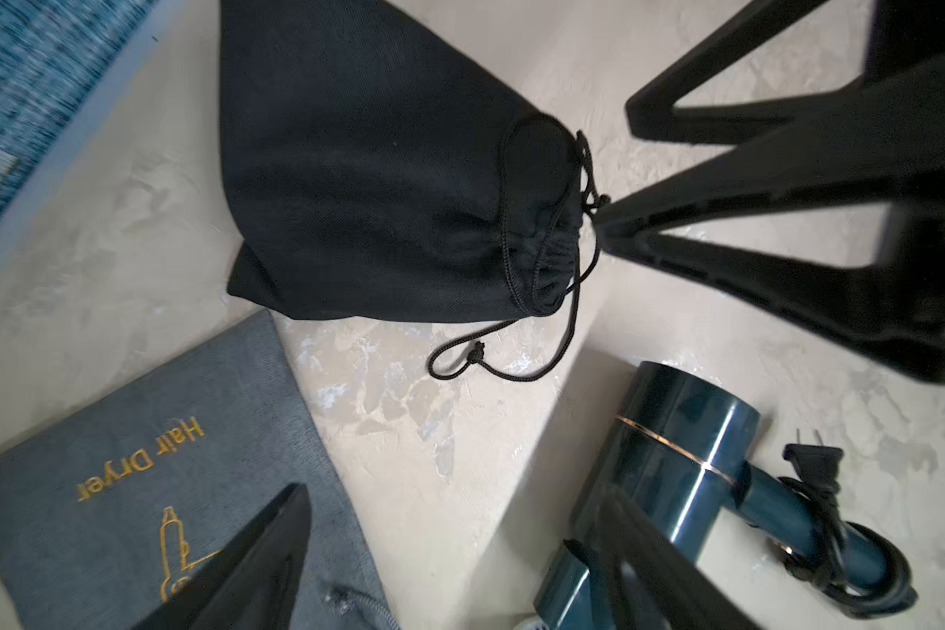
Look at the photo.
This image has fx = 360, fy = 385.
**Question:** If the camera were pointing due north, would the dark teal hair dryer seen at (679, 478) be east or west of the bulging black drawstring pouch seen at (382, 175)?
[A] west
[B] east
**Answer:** [B] east

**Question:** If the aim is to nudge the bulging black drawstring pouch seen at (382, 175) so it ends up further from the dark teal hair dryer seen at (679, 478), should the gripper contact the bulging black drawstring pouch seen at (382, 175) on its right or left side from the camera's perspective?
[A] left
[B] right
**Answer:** [B] right

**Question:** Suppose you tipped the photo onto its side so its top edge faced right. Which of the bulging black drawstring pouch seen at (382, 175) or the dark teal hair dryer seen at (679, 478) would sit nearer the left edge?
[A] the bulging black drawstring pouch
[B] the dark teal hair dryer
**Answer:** [B] the dark teal hair dryer

